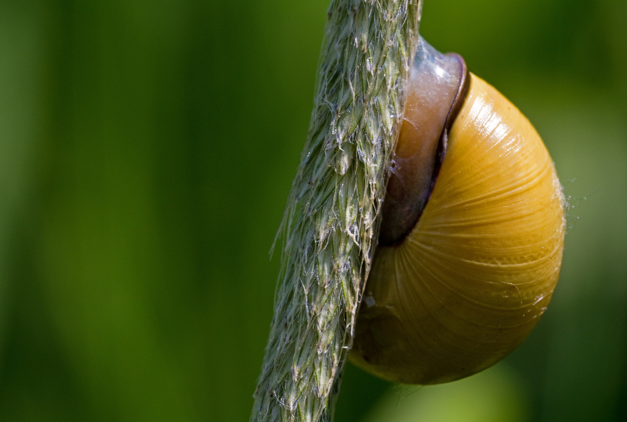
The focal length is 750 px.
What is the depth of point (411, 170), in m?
0.046
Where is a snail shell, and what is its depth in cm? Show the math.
Location: (461, 235)
Edges: (433, 383), (486, 84)
Size in pixels = sqrt((486 - 433)^2 + (383 - 84)^2) = 304 px
True size: about 1.9 cm
Depth = focal length * true size / size in pixels = 750 * 1.9 / 304 = 4.7 cm
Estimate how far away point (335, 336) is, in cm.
4.5
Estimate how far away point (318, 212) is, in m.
0.044
